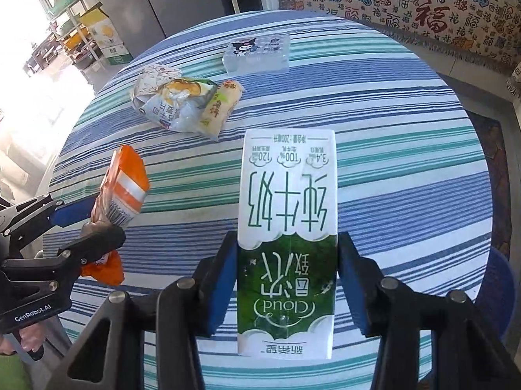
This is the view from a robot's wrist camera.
[request] In terms of the image's left and right, which way does the box at (287, 194) go to reach the patterned cloth at (414, 182)? Answer in JSON.
[reply] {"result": "right"}
[request] I'm curious, is the box at (287, 194) narrower than 1 inch? Answer in JSON.
[reply] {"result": false}
[request] In comparison to the patterned cloth at (414, 182), how is the box at (287, 194) placed relative to the camera: closer or farther? Answer in JSON.
[reply] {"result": "closer"}
